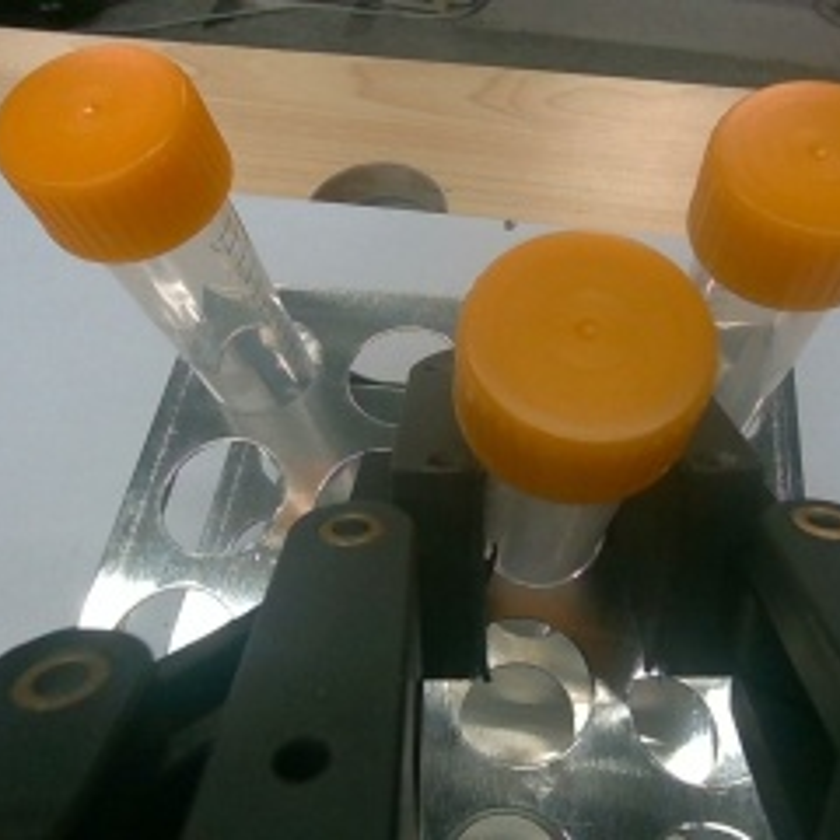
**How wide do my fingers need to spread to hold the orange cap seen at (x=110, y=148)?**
1.9 centimetres

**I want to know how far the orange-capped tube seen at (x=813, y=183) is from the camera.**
7.1 centimetres

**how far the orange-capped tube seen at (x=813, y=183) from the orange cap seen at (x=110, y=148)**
6.6 centimetres

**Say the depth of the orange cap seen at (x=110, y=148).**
7.2 centimetres

